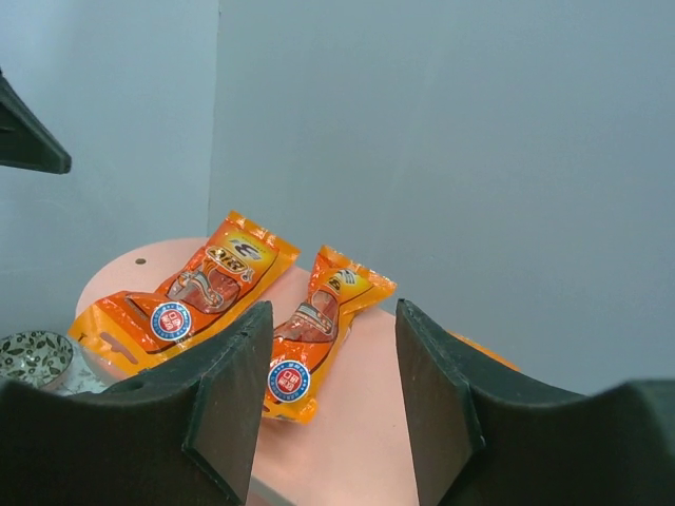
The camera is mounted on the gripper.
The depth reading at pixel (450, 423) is 7.6 cm.
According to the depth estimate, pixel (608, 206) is 36.7 cm from the camera.
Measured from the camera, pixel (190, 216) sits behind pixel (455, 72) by 36.7 cm.
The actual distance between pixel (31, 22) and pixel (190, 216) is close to 37.4 cm.
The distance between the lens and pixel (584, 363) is 40.9 cm.
